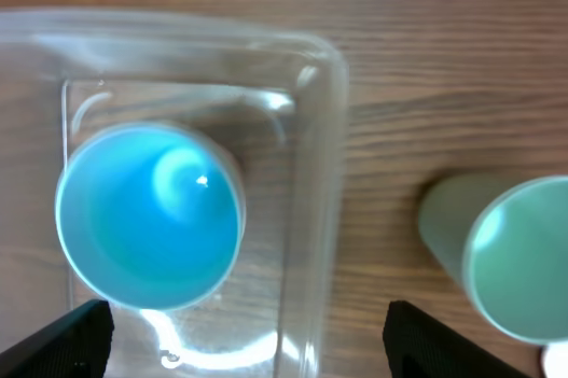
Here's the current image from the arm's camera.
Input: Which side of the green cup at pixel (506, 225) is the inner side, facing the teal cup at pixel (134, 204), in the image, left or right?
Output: Left
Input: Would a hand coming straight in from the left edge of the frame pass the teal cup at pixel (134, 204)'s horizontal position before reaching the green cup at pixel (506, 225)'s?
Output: Yes
